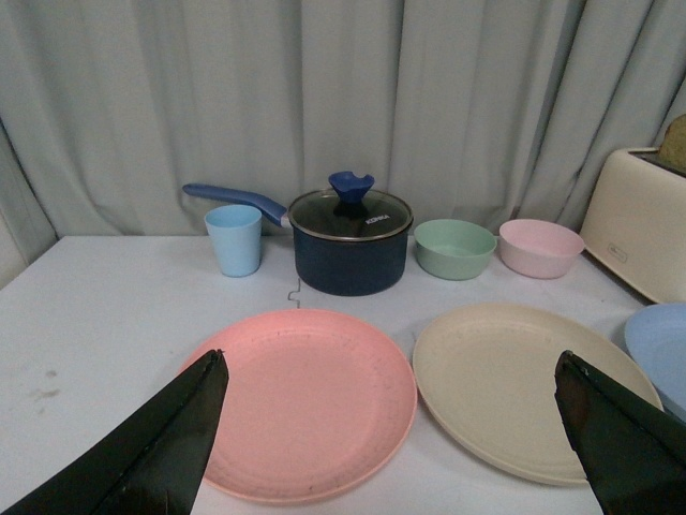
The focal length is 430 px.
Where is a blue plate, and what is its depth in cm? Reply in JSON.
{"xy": [656, 332], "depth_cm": 50.4}
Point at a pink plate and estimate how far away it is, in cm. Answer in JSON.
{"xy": [317, 412], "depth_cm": 40.4}
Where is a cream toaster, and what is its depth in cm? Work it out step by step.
Location: (635, 222)
Edges: (632, 149), (632, 287)
Size in the image = 287 − 149 = 138 px
Physical size ≈ 20.0 cm
Depth = focal length × physical size / size in the image = 430 × 20.0 / 138 = 62.3 cm
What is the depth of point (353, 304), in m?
0.559
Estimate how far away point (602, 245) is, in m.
0.633
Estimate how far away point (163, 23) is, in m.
0.517
